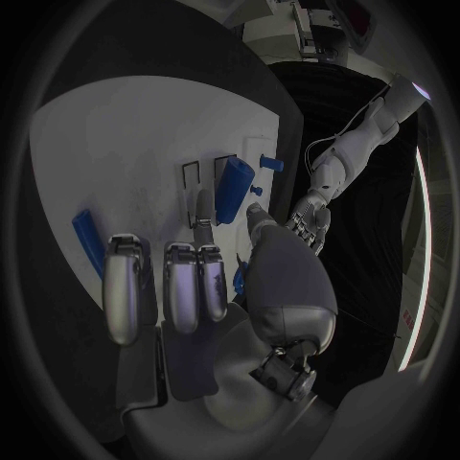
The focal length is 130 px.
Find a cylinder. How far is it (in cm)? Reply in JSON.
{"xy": [237, 176], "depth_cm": 12.7}
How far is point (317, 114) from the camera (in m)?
0.799
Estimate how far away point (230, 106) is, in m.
0.139
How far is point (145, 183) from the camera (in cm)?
9.5
